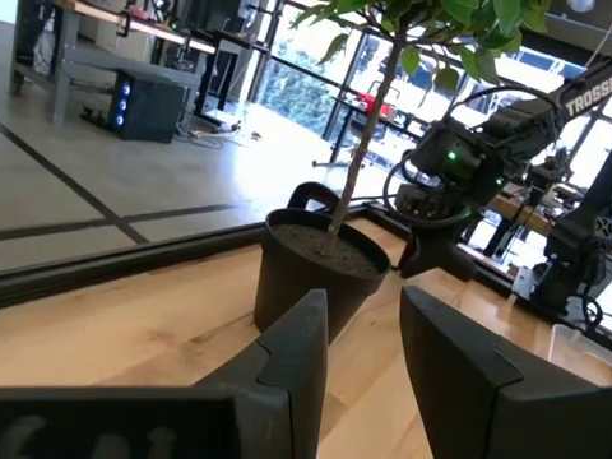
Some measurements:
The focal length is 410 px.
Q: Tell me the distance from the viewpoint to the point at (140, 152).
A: 320.5cm
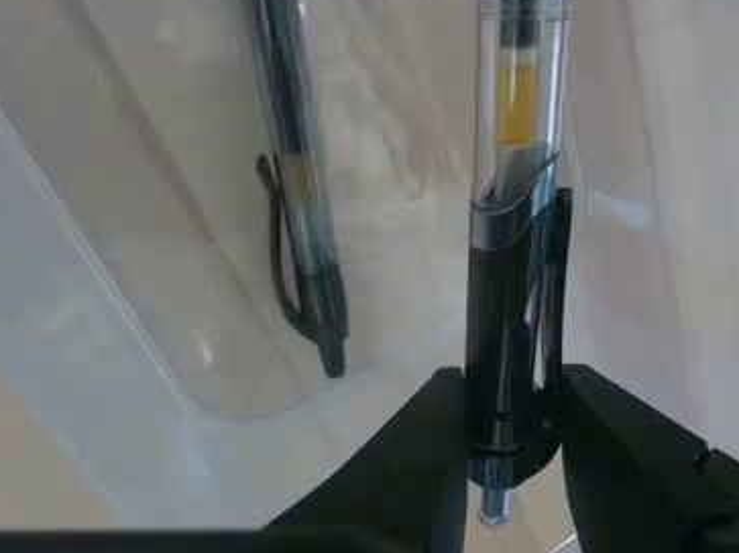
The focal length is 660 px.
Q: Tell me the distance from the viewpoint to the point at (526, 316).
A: 9.5cm
